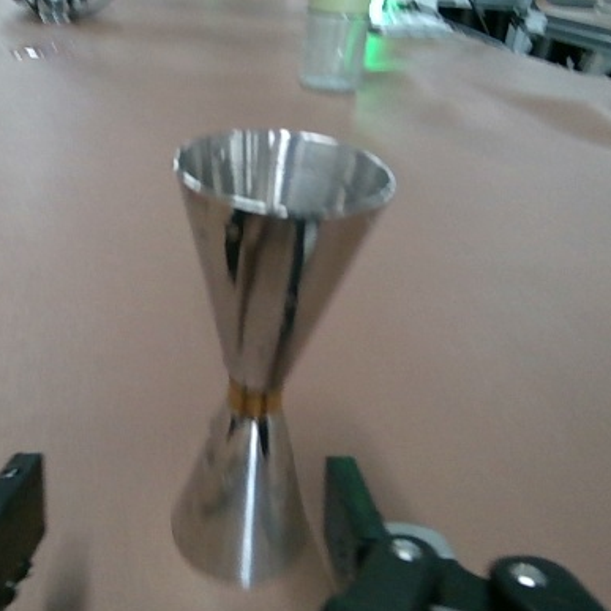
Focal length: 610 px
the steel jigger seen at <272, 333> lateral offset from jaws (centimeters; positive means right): 2.2
